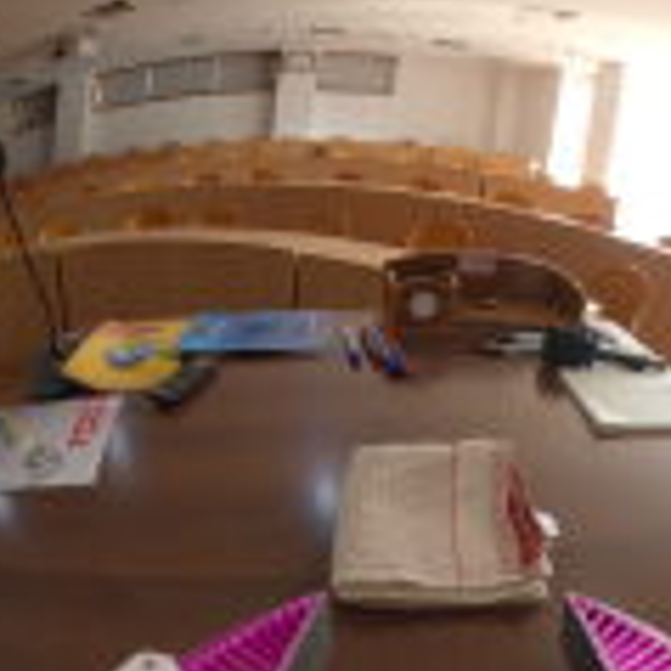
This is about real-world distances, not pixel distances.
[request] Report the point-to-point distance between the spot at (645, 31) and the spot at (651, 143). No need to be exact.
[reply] approx. 245 centimetres
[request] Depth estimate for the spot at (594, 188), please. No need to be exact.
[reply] approx. 421 centimetres
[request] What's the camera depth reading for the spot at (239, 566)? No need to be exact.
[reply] approx. 42 centimetres
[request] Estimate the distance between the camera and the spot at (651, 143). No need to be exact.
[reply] approx. 472 centimetres
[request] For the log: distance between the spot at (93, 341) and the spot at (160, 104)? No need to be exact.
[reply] approx. 707 centimetres
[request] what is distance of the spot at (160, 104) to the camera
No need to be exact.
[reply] approx. 651 centimetres
